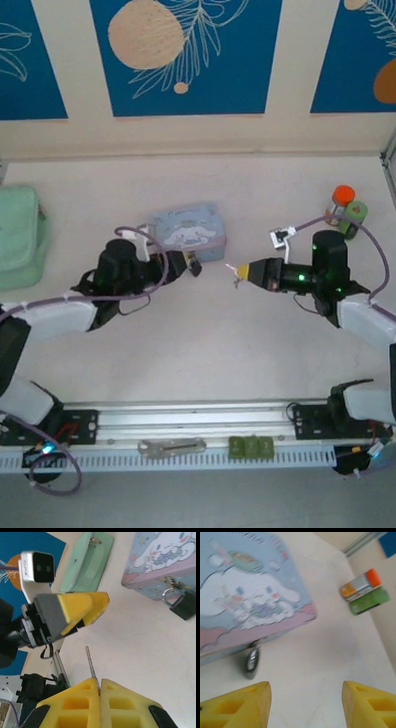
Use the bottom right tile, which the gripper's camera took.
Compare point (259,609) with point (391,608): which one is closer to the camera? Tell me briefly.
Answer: Going with point (259,609).
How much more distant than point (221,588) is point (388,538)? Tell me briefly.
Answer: About 48.6 cm further away.
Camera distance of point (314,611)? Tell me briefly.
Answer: 21.6 cm from the camera.
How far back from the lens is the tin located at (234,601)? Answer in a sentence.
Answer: The camera is 13.8 cm from the tin located at (234,601).
